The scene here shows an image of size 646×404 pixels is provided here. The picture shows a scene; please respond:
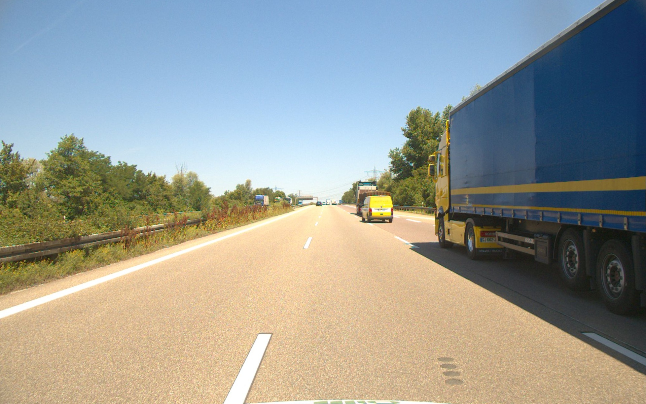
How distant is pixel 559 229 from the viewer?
1052 cm

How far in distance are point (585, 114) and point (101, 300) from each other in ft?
26.1

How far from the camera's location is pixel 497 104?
39.9 feet

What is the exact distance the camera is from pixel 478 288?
9359 mm

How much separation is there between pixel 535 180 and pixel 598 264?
2.50 meters

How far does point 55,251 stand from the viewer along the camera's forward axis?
480 inches

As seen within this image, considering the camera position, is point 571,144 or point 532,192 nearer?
point 571,144

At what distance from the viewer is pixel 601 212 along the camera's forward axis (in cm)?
764

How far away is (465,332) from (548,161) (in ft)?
14.6

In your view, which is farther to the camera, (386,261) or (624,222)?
(386,261)

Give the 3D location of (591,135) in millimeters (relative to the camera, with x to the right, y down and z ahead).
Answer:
(3863, -885, 7956)

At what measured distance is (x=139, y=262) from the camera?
1433 centimetres

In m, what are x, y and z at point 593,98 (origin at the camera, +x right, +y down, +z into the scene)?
(3.85, -1.39, 7.90)

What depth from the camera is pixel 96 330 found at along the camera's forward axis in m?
6.60

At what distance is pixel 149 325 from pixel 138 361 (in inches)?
58.4

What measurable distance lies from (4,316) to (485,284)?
7.62 meters

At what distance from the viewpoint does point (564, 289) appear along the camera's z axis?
9231 mm

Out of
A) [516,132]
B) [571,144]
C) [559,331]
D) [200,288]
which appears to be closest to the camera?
[559,331]

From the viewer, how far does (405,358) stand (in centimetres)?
519

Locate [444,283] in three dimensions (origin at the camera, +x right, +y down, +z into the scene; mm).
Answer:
(2106, 1469, 9845)

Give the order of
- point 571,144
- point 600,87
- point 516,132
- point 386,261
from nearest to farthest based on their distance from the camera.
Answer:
point 600,87 < point 571,144 < point 516,132 < point 386,261

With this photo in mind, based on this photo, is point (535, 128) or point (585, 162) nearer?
point (585, 162)

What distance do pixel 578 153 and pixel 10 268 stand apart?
1009cm
